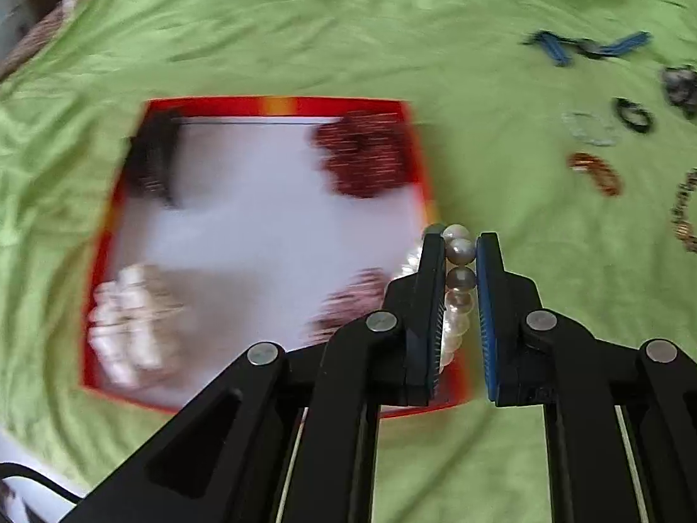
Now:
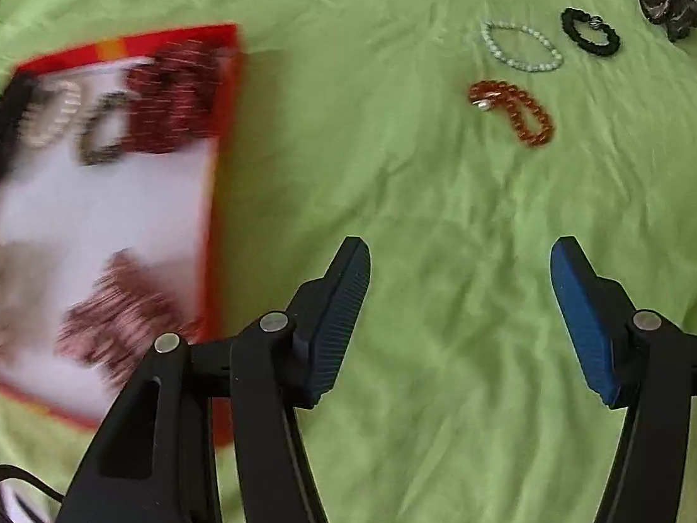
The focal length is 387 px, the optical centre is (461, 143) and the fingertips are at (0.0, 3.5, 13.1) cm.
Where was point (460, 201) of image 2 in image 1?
[577, 231]
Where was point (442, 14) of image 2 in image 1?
[538, 104]
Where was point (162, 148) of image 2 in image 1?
[368, 193]
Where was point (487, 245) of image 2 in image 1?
[596, 258]
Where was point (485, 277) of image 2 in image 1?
[599, 277]
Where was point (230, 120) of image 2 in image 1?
[422, 174]
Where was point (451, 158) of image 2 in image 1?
[566, 205]
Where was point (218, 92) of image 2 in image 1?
[408, 154]
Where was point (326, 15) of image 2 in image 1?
[457, 99]
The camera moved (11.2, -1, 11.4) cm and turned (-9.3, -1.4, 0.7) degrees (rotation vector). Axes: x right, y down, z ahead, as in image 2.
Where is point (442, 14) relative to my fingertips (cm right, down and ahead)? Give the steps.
Same point in image 1: (538, 104)
Lens distortion: small
Without the rotation = (538, 104) rotated by (9.3, 1.4, -0.7) degrees = (550, 37)
Shift in x = 550 − 442 = 108 px
Pixels from centre = 550 − 461 = 89 px
Depth = (focal length × move right − pixels from centre × move ahead) ÷ shift = (387 × 11.2 − 89 × 11.4) ÷ 108 = (4334.4 − 1014.6) ÷ 108 = 3319.8 ÷ 108 = 30.7 cm
Right of the camera ≈ -1.6 cm
Down from the camera ≈ -10.6 cm
From the fingertips = (right, down, depth) − fingertips = (-1.6, -10.6, 30.7) − (0.0, 3.5, 13.1) = (-1.6, -14.1, 17.6) cm
Would closing now pinch that exact spot? no
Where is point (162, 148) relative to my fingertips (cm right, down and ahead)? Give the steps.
Same point in image 1: (368, 193)
Lens distortion: too large to triangulate
Depth by eye ≈ 18.2 cm
Right of the camera ≈ -18.0 cm
Down from the camera ≈ 0.3 cm
From the fingertips = (right, down, depth) − fingertips = (-18.0, 0.3, 18.2) − (0.0, 3.5, 13.1) = (-18.0, -3.2, 5.1) cm
Would closing now pinch that exact spot? no
